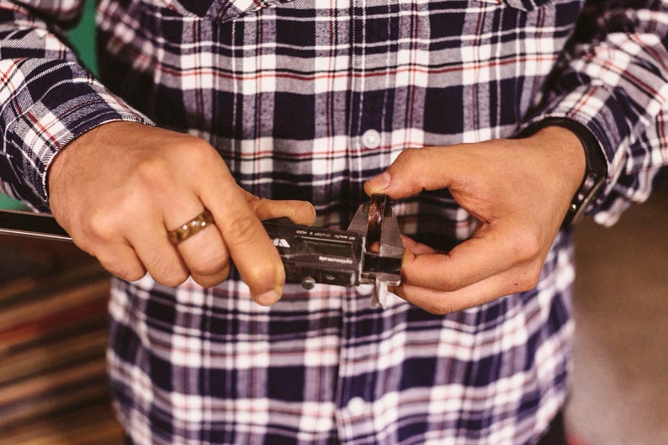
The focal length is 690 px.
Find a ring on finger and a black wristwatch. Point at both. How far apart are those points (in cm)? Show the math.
Ring on finger: at (191, 227), depth ≈ 29.7 cm
Black wristwatch: at (591, 171), depth ≈ 39.4 cm
Offset in the image plane ≈ 21.0 cm
Depth offset = 39.4 - 29.7 = 9.7 cm
Total distance = √(offset in the image plane² + depth offset²) = √(21.0² + 9.7²) = 23.1 cm
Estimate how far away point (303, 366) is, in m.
0.42
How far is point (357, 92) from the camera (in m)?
0.38
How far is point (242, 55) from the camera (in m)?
0.37
